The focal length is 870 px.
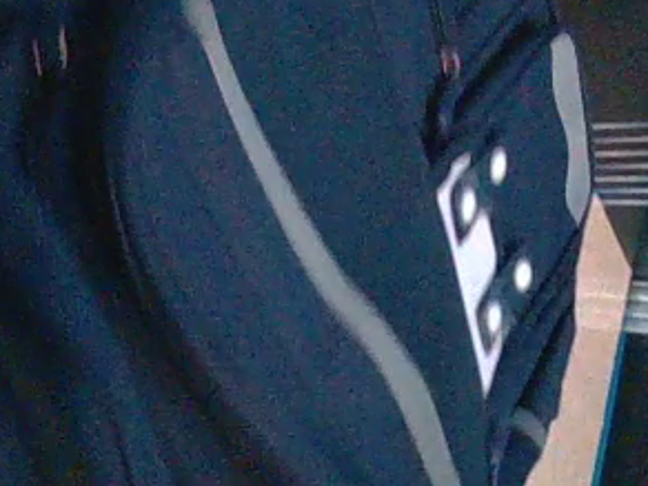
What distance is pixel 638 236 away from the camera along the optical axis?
30.78 inches

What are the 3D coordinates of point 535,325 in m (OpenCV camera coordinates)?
(0.106, 0.041, 0.437)

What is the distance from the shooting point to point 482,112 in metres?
0.369

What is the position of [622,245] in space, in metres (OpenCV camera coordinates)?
(0.275, 0.002, 0.802)

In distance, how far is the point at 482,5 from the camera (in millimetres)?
359

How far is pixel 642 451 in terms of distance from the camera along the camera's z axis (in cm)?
81.5

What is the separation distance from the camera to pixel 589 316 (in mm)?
731

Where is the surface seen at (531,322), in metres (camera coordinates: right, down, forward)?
(0.102, 0.039, 0.430)

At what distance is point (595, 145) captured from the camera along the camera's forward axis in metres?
0.671

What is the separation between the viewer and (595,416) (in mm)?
767

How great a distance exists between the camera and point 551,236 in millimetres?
448

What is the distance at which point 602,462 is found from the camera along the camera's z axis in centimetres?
81.7

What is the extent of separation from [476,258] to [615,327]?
1.609ft
